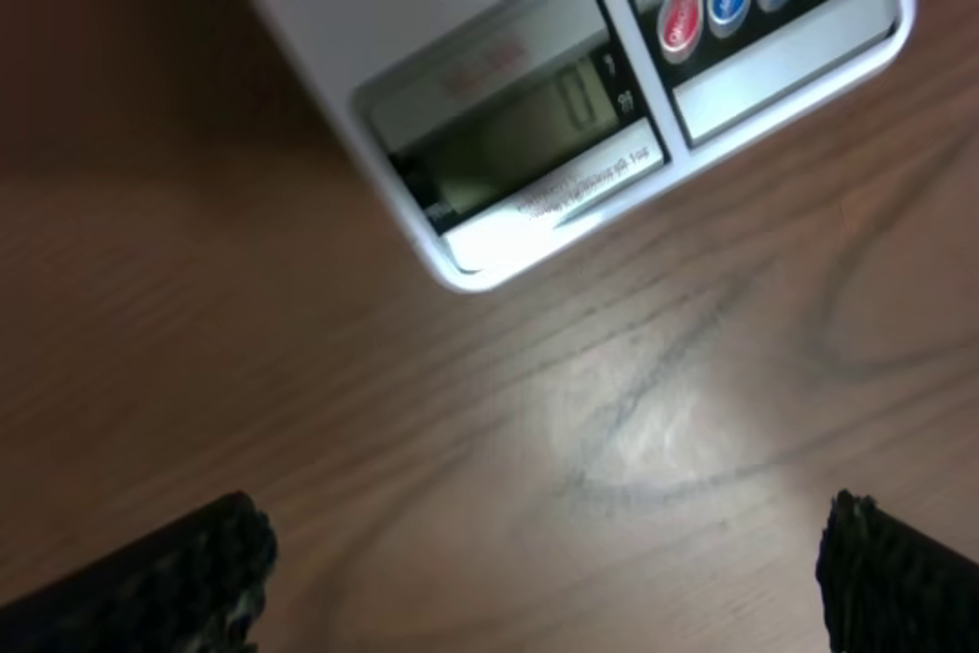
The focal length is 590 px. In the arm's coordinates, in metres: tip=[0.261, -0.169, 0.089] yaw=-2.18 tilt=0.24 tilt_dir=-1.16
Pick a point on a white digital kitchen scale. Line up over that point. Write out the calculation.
White digital kitchen scale: at (524, 111)
Spot straight below the gripper: (509, 351)
Offset right in the image ≈ 0.003 m
Offset up in the image ≈ 0.073 m
Image right, in the arm's axes = (cos(yaw), sin(yaw)) = (cos(-2.18), sin(-2.18)) = (-0.572, -0.820)
Image up, in the arm's axes = (-sin(yaw), cos(yaw)) = (0.820, -0.572)
Move = offset right · image right + offset up · image up = 0.003 · (-0.572, -0.820) + 0.073 · (0.820, -0.572) = (0.058, -0.044) m
Goal = tip + move = (0.261, -0.169) + (0.058, -0.044) = (0.319, -0.213) m
Length of the move = √(0.058² + (-0.044)²) = 0.073 m
Already lined up (within 0.02 m)? 0.073 ≥ 0.02, so no
